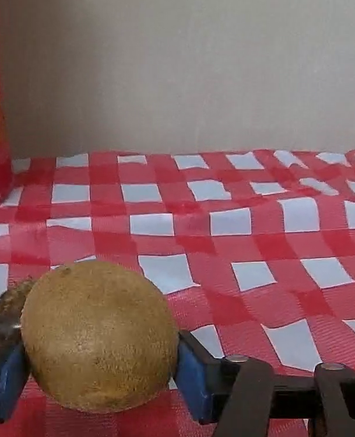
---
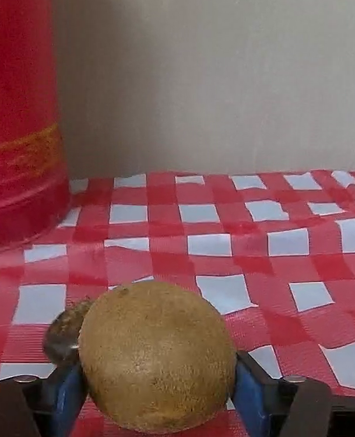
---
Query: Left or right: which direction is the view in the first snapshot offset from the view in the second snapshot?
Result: Right
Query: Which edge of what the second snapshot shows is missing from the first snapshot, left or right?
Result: Left
